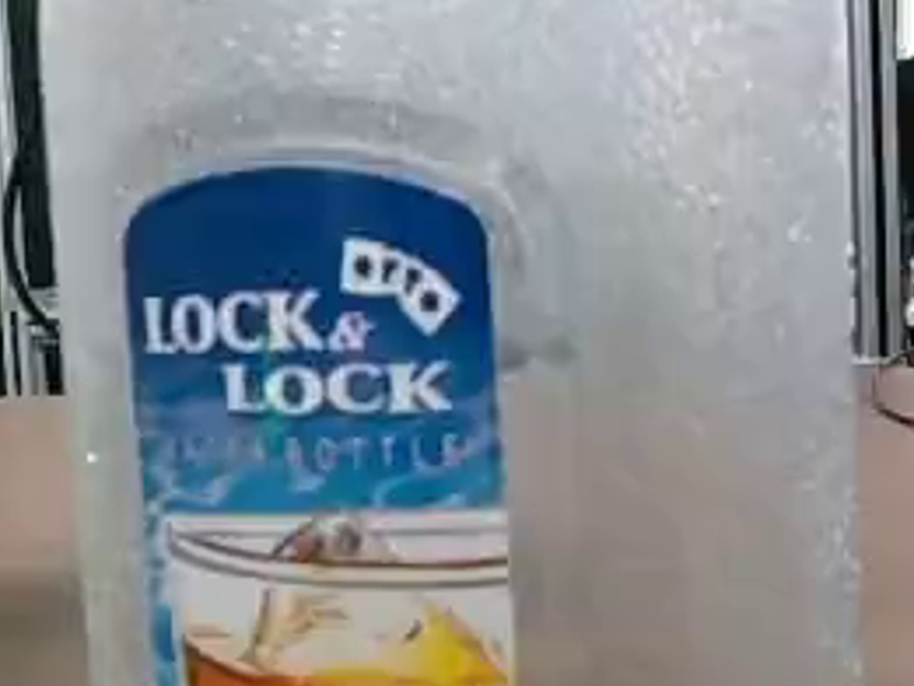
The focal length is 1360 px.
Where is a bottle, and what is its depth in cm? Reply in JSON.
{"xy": [446, 61], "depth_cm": 11.6}
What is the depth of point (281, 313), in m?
0.119
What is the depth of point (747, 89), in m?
0.129
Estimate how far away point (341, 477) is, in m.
0.119
